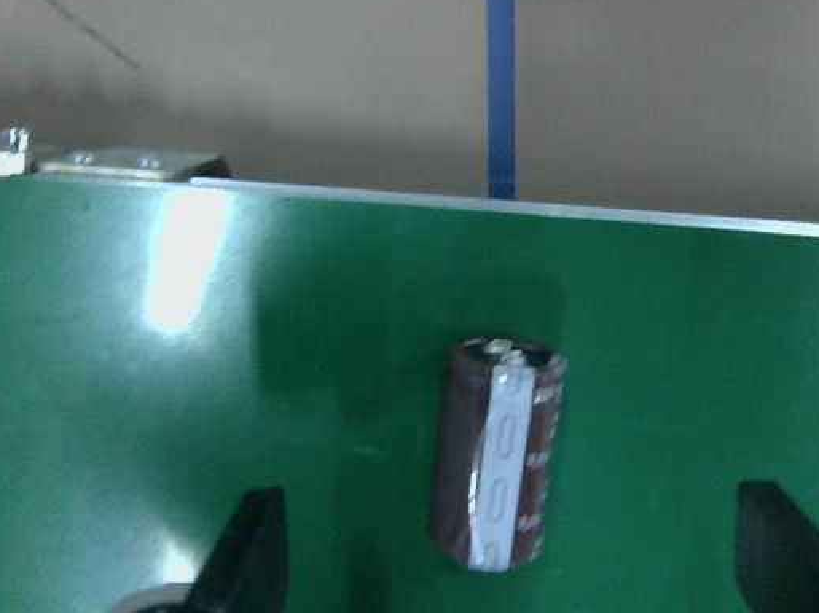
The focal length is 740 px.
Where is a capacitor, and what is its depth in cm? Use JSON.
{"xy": [504, 389], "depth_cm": 18.4}
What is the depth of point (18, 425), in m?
0.187
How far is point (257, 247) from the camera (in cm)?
18.9
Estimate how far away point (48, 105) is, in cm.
24.2
